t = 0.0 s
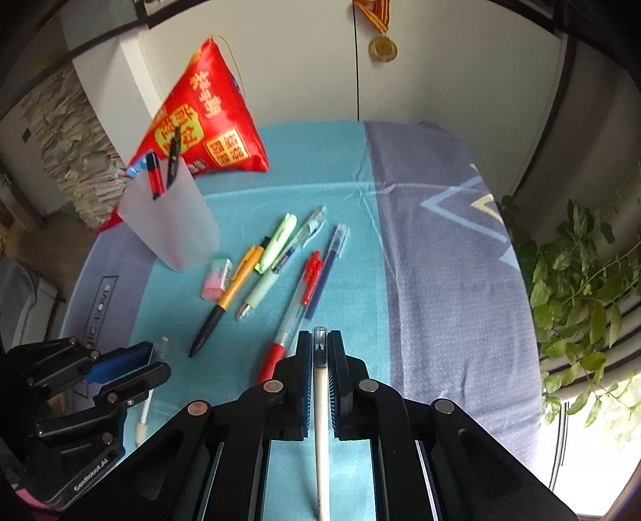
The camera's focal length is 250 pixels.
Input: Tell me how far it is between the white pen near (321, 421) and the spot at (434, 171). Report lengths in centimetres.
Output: 29.8 cm
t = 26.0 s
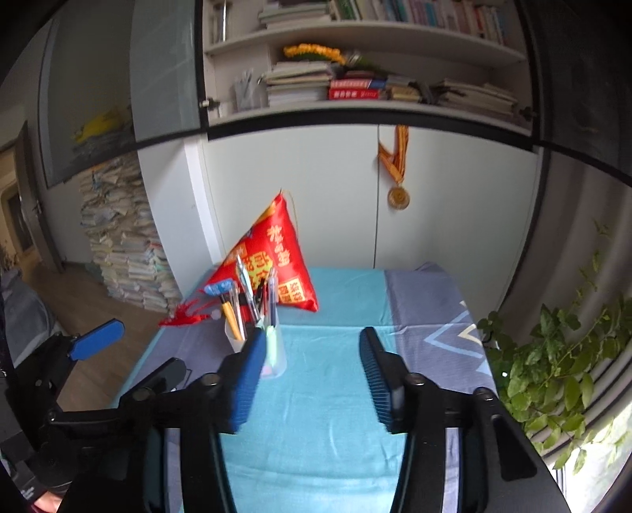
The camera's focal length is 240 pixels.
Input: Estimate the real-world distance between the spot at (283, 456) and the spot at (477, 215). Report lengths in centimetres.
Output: 74.9 cm
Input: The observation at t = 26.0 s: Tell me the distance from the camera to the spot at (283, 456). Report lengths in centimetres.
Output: 22.2 cm
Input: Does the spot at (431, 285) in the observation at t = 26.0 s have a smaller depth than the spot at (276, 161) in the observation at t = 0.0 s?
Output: no
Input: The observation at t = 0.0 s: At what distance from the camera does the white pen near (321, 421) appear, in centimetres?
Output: 11.1 cm
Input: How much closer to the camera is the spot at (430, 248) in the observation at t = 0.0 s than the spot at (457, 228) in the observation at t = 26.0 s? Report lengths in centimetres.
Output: 41.7 cm
